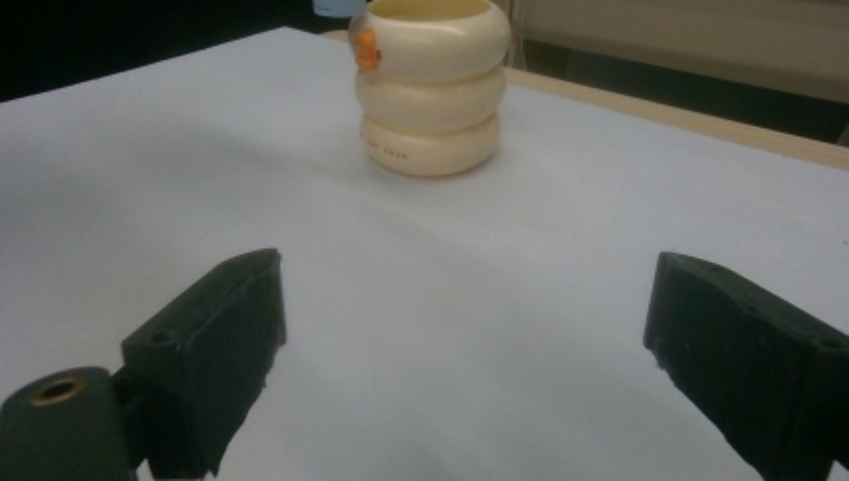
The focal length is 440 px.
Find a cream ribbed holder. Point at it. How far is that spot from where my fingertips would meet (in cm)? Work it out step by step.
Where the fingertips would meet: at (458, 265), depth ≈ 11.2 cm
Cream ribbed holder: at (429, 45), depth ≈ 24.6 cm
Forward = object depth − fingertip depth = 24.6 − 11.2 = 13.4 cm
Right of the fingertips ≈ -0.6 cm
Down from the fingertips ≈ -11.7 cm
Distance = √(forward² + right² + down²) = √(13.4² + (-0.6)² + (-11.7)²) = 17.8 cm
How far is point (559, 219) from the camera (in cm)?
27.0
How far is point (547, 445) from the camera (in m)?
0.165
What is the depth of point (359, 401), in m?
0.179
